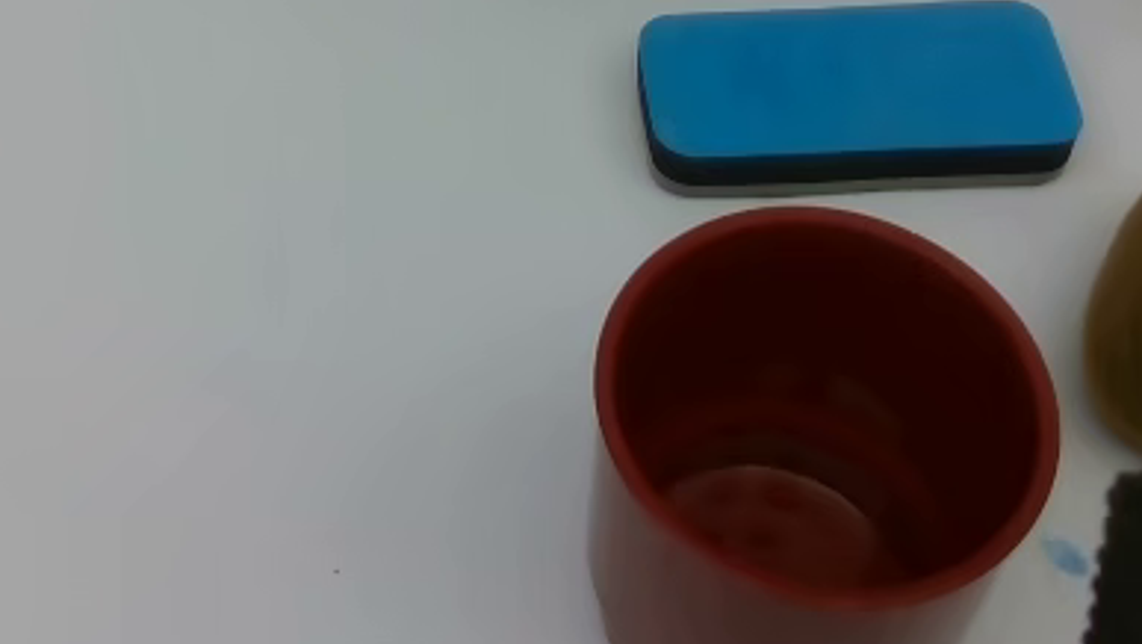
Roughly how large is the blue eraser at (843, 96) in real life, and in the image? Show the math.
True size ≈ 11.4 cm
Endpoints: (645, 103), (1073, 88)
Size in pixels = √((1073 - 645)² + (103 - 88)²) = 428 px
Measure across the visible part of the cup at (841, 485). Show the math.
True size ≈ 8.2 cm
Endpoints: (596, 477), (1047, 493)
Size in pixels = √((1047 - 596)² + (493 - 477)²) = 451 px
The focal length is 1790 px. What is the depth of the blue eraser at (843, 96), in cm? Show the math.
Depth = focal length · true size / size in pixels = 1790 · 11.4 / 428 = 47.7 cm
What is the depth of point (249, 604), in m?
0.404
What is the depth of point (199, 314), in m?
0.452
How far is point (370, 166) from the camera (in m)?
0.483
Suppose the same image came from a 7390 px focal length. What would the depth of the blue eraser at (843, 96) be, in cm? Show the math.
Depth = focal length · true size / size in pixels = 7390 · 11.4 / 428 = 196.8 cm
